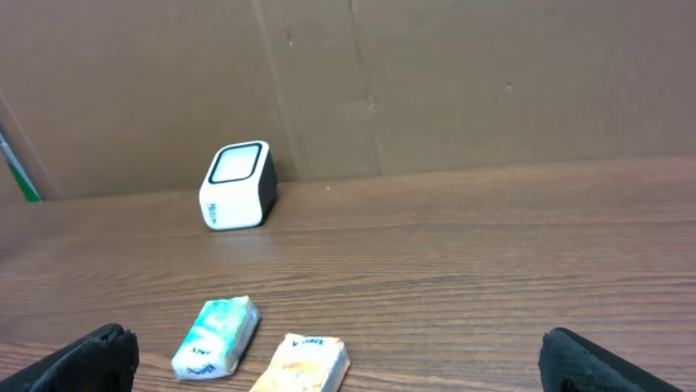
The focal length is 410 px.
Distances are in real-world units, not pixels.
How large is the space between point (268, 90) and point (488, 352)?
1.639 feet

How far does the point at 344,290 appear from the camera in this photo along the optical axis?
411 millimetres

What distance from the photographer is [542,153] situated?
57.2 centimetres

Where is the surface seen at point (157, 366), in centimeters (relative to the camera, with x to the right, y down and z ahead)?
(-17.1, 15.2, 36.4)

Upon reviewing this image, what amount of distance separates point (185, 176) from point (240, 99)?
21.6 cm

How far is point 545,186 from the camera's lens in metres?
0.519

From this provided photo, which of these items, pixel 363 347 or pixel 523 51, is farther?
pixel 523 51

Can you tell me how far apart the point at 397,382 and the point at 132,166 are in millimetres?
724

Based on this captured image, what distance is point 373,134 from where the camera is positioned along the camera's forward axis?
63.1 centimetres

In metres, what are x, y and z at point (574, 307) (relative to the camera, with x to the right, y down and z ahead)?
(0.183, 0.091, 0.330)

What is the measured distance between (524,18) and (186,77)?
52.0cm

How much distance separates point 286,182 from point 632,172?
0.501m

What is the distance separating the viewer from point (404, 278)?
0.409 metres

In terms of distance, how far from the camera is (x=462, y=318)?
34.6 cm

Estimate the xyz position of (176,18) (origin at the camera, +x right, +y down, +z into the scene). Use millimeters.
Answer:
(-268, -277, 635)

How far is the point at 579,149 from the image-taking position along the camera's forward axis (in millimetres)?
556

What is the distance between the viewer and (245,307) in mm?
371

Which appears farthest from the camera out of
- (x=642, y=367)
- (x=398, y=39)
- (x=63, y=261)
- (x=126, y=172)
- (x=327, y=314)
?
(x=126, y=172)

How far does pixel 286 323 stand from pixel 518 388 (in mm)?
204

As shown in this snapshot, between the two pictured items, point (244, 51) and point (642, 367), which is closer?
point (642, 367)

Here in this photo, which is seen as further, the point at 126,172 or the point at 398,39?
the point at 126,172

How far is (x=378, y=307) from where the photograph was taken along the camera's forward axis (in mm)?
378

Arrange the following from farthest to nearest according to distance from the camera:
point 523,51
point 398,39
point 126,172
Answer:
point 126,172 → point 398,39 → point 523,51
